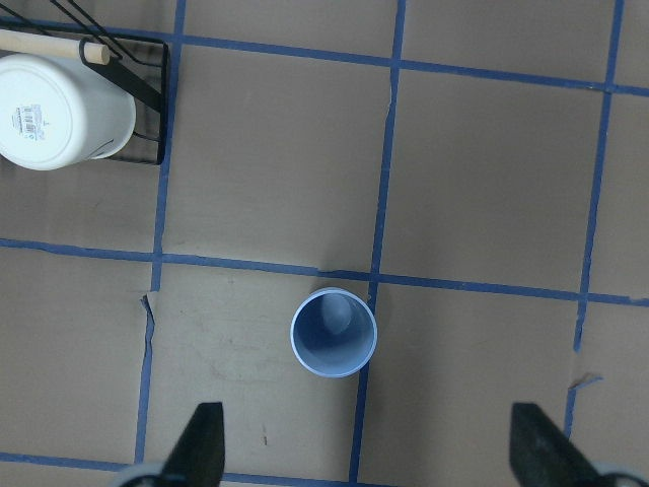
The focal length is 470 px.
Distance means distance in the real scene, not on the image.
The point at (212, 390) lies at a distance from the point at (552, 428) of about 45.6 cm.
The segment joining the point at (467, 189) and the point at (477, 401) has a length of 24.1 cm.
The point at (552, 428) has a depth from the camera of 12.7 cm.
